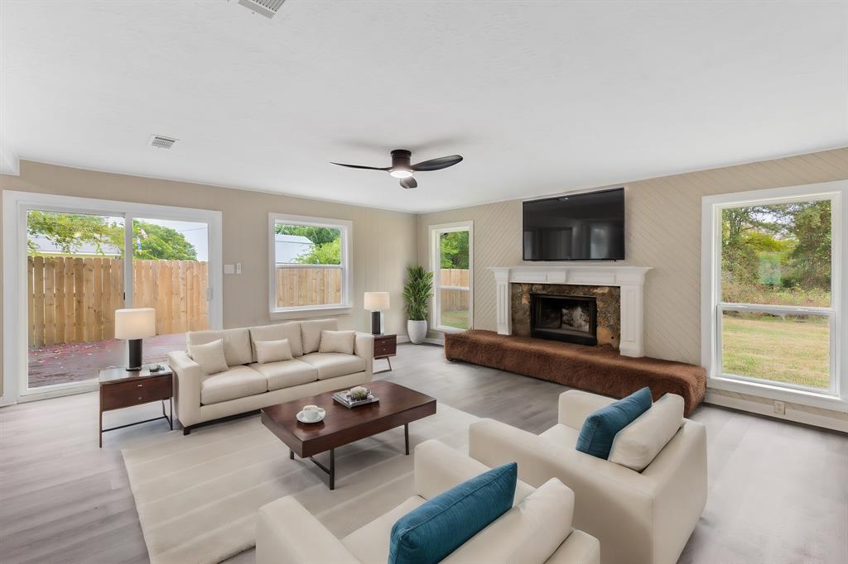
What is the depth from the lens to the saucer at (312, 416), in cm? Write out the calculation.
Edge pixels: (296, 417), (326, 414)
Real size across the view ~ 21.1 cm
Size in pixels = sqrt((326 - 296)**2 + (417 - 414)**2) = 30 px
Focal length ~ 390 px
Depth = focal length * real size / size in pixels = 390 * 21.1 / 30 = 274.3 cm
